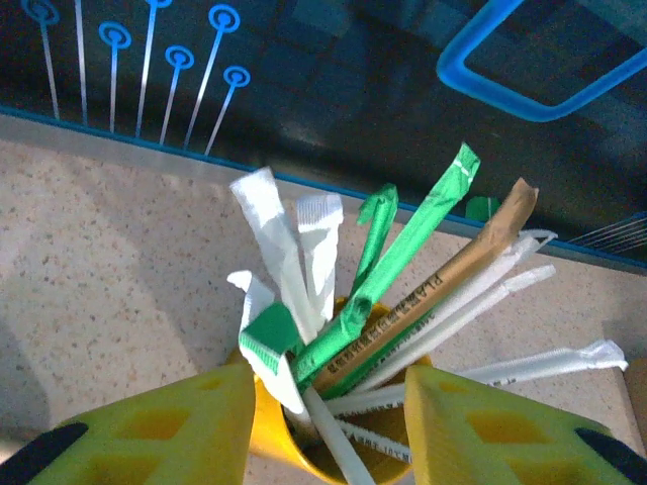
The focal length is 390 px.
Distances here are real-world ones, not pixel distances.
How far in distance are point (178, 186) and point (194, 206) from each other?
2.0 cm

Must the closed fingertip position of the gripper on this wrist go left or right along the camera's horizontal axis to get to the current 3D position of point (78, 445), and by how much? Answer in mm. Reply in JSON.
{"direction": "left", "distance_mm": 38}

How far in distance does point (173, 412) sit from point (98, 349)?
0.705ft

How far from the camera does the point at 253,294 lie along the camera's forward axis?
120mm

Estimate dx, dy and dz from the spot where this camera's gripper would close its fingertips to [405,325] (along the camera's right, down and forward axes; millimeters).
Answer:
(43, 10, 117)

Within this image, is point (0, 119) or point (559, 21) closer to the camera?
point (559, 21)

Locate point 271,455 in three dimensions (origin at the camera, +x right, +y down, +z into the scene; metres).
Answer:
(-0.031, 0.126, 0.231)

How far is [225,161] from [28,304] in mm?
182

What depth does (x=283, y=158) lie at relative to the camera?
35.3cm

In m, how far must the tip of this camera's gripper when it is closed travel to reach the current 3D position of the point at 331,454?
0.13

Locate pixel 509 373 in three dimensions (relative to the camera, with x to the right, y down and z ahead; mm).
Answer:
(93, 66, 195)

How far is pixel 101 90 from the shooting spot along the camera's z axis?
0.27m

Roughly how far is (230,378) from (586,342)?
540mm

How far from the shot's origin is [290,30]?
0.23m

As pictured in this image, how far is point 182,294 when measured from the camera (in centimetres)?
28.3

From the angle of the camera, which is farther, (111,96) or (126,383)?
(111,96)

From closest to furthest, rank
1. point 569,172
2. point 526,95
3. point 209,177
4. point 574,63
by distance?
point 574,63 → point 526,95 → point 209,177 → point 569,172

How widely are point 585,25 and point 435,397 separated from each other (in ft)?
0.86

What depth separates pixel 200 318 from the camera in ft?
0.93

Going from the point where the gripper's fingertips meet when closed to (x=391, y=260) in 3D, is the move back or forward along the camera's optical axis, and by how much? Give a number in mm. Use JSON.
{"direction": "forward", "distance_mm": 76}

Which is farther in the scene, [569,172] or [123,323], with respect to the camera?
[569,172]

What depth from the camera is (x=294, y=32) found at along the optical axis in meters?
0.23

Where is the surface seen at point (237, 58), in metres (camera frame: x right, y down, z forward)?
(-0.055, -0.117, 0.249)

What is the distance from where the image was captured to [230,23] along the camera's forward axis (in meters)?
0.23

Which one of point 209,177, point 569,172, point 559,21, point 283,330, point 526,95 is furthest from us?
point 569,172

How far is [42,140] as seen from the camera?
0.911 ft

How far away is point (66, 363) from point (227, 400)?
0.726 ft
